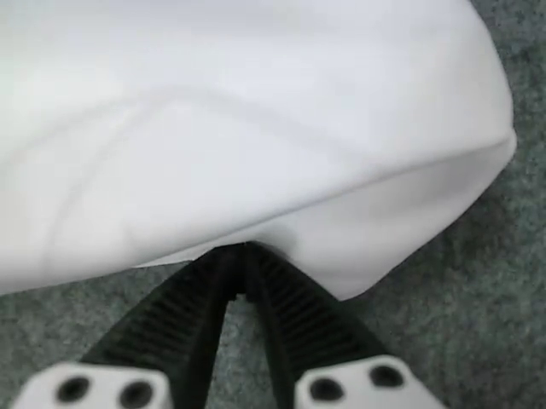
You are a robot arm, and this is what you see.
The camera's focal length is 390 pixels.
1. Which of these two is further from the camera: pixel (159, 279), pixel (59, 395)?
Pixel (159, 279)
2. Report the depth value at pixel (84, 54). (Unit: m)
Approximately 0.124 meters
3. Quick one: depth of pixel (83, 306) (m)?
Approximately 0.138 meters
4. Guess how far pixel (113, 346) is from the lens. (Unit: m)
Approximately 0.082 meters
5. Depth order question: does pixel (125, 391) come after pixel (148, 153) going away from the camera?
No
